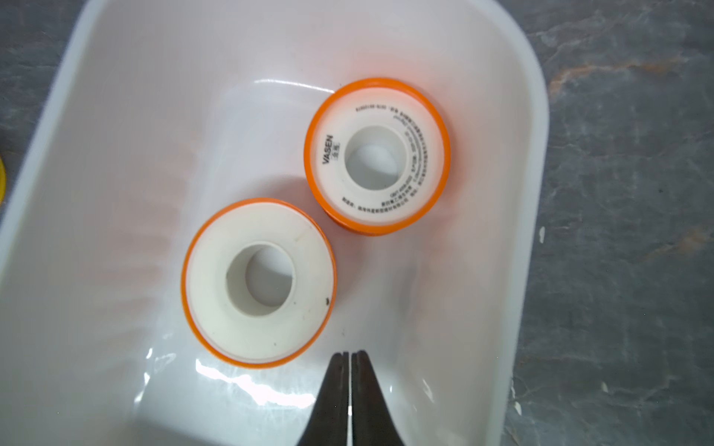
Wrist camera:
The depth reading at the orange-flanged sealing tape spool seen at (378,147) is 5.6 inches.
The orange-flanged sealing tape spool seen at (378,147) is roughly 2.8 inches across.
